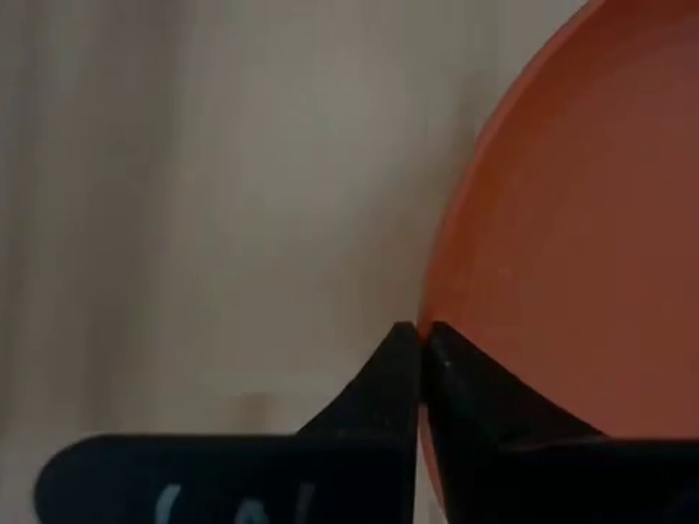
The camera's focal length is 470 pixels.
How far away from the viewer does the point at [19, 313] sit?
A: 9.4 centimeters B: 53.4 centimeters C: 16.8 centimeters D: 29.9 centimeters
C
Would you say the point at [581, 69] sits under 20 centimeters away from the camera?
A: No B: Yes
B
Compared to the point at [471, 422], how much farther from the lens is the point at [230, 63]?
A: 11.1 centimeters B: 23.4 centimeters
A
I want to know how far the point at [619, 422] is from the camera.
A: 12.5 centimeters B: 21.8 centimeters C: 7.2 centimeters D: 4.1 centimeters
A
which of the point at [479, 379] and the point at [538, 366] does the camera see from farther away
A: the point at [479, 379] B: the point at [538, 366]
B
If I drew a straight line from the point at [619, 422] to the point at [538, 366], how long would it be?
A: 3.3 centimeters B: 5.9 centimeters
A
